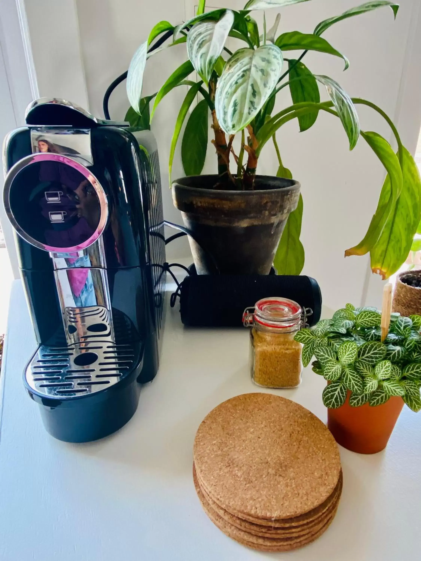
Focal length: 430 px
Relative to the camera, the dark clay plant pot seen at (234, 222) sits at a depth of 0.493 m.
In camera coordinates, the metal drip tray seen at (80, 368) has a depth of 0.362 m.
The range from the camera to the wooden plant label stake seen at (386, 310) is 0.320 m.
Depth-wise, of the orange plastic plant pot seen at (364, 424) and the black cable seen at (124, 76), the nearer is the orange plastic plant pot.
The camera sees the round cork coaster seen at (266, 457) at a depth of 0.313 m.
